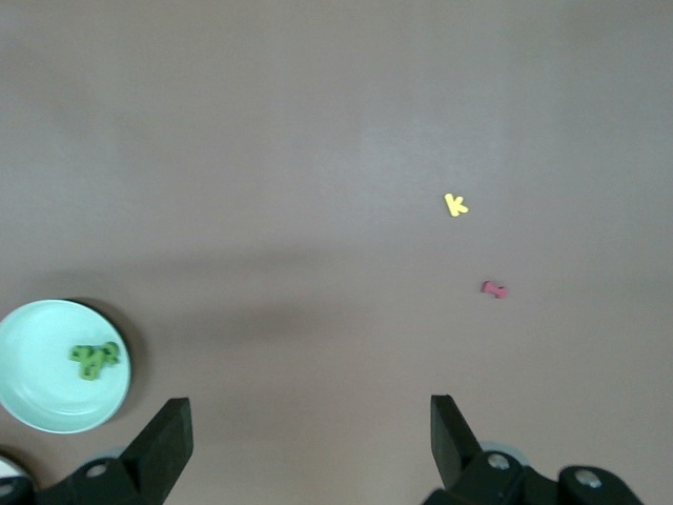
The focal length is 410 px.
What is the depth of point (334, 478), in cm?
62.8
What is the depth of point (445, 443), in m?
0.13
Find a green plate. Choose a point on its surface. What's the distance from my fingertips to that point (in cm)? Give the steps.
Where the fingertips would meet: at (311, 402), depth ≈ 16.4 cm
Green plate: at (43, 389), depth ≈ 60.1 cm
Ahead = object depth - fingertip depth = 60.1 - 16.4 = 43.7 cm
Right of the fingertips ≈ -42.9 cm
Down from the fingertips ≈ 14.3 cm
Straight-line distance = √(ahead² + right² + down²) = √(43.7² + (-42.9)² + 14.3²) = 62.9 cm
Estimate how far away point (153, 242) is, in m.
0.58
